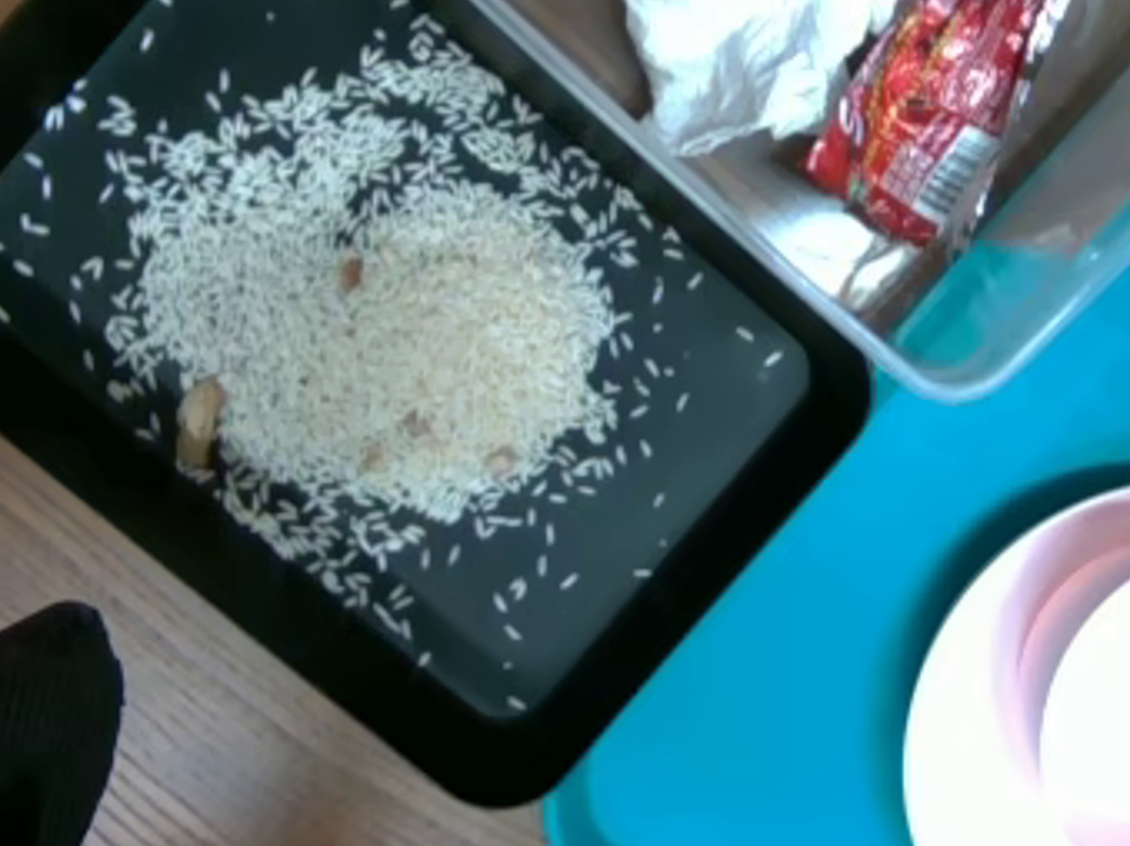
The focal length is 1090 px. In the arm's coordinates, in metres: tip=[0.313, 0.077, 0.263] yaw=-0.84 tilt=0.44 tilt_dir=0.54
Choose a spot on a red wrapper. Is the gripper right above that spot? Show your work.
Red wrapper: pixel (908, 148)
Spot straight below the gripper: (567, 364)
Offset right in the picture: about 0.102 m
Offset up in the picture: about 0.070 m
Picture right, in the arm's axes = (cos(yaw), sin(yaw)) = (cos(-0.84), sin(-0.84)) = (0.667, -0.745)
Picture up, in the arm's axes = (-sin(yaw), cos(yaw)) = (0.745, 0.667)
Move = offset right * picture right + offset up * picture up = 0.102 * (0.667, -0.745) + 0.070 * (0.745, 0.667) = (0.120, -0.029) m
Target = tip + move = (0.313, 0.077) + (0.120, -0.029) = (0.433, 0.048) m
Length of the move = sqrt(0.120^2 + (-0.029)^2) = 0.123 m
Lined up (within 0.02 m)? 0.123 >= 0.02, so no
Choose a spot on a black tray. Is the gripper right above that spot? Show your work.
Black tray: pixel (491, 714)
Spot straight below the gripper: (567, 364)
Offset right in the picture: about -0.025 m
Offset up in the picture: about -0.119 m
Picture right, in the arm's axes = (cos(yaw), sin(yaw)) = (cos(-0.84), sin(-0.84)) = (0.667, -0.745)
Picture up, in the arm's axes = (-sin(yaw), cos(yaw)) = (0.745, 0.667)
Move = offset right * picture right + offset up * picture up = -0.025 * (0.667, -0.745) + (-0.119) * (0.745, 0.667) = (-0.105, -0.061) m
Target = tip + move = (0.313, 0.077) + (-0.105, -0.061) = (0.208, 0.016) m
Length of the move = sqrt((-0.105)^2 + (-0.061)^2) = 0.121 m
Lined up (within 0.02 m)? 0.121 >= 0.02, so no
